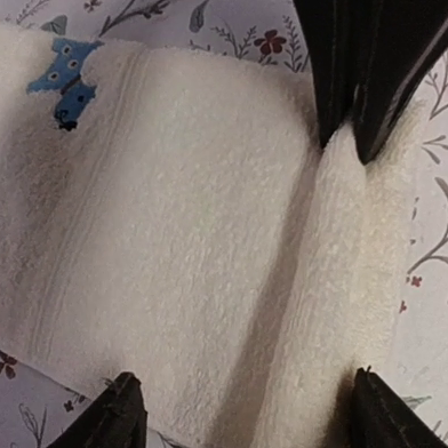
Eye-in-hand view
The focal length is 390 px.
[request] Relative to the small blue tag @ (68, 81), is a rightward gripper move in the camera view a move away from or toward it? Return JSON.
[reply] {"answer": "away from"}
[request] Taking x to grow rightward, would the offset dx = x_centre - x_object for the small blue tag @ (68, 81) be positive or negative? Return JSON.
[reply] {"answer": "positive"}
